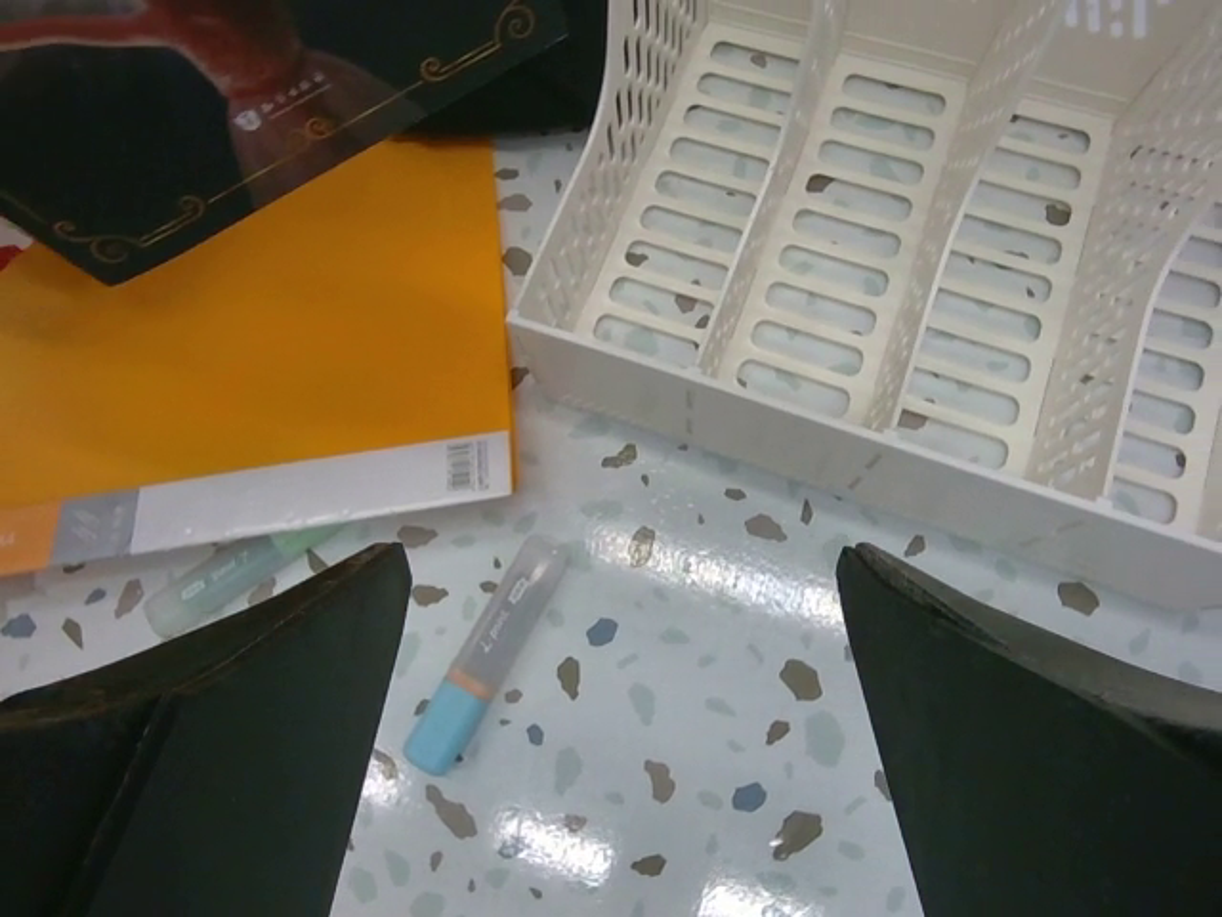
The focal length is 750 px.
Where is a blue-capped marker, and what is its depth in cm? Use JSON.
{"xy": [482, 667], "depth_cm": 34.9}
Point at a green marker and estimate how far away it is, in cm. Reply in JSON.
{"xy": [239, 564], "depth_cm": 37.4}
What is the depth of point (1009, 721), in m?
0.08
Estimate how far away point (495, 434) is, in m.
0.36
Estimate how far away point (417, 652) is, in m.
0.37
